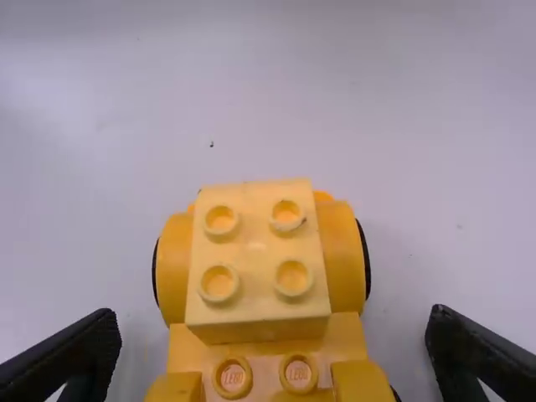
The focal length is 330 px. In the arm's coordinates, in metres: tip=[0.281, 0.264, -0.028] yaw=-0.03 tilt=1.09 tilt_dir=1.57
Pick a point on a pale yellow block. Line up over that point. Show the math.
Pale yellow block: at (243, 309)
Going straight down, the gripper lands at: (271, 325)
Offset right in the picture ≈ -0.005 m
Offset up in the picture ≈ -0.004 m
Picture right, in the arm's axes = (cos(yaw), sin(yaw)) = (cos(-0.03), sin(-0.03)) = (1.000, -0.030)
Picture up, in the arm's axes = (-sin(yaw), cos(yaw)) = (0.030, 1.000)
Move = offset right × picture right + offset up × picture up = -0.005 × (1.000, -0.030) + (-0.004) × (0.030, 1.000) = (-0.005, -0.004) m
Goal = tip + move = (0.281, 0.264) + (-0.005, -0.004) = (0.276, 0.260) m
Distance to move = √((-0.005)² + (-0.004)²) = 0.006 m
Lined up before the move (within 0.02 m)? 0.006 < 0.02, so yes
